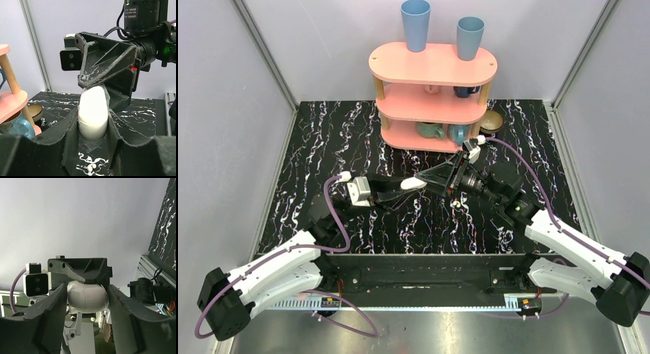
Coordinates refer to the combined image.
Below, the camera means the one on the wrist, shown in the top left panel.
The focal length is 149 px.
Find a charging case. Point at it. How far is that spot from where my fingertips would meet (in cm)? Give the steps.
Where the fingertips would meet: at (92, 112), depth ≈ 14.9 cm
Charging case: at (93, 108), depth ≈ 11.2 cm
Ahead = object depth - fingertip depth = 11.2 - 14.9 = -3.7 cm
Right of the fingertips ≈ 0.1 cm
Down from the fingertips ≈ -0.7 cm
Total distance = sqrt(ahead^2 + right^2 + down^2) = sqrt((-3.7)^2 + 0.1^2 + (-0.7)^2) = 3.8 cm
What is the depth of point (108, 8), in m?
0.673
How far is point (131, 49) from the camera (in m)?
0.163
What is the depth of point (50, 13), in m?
0.772
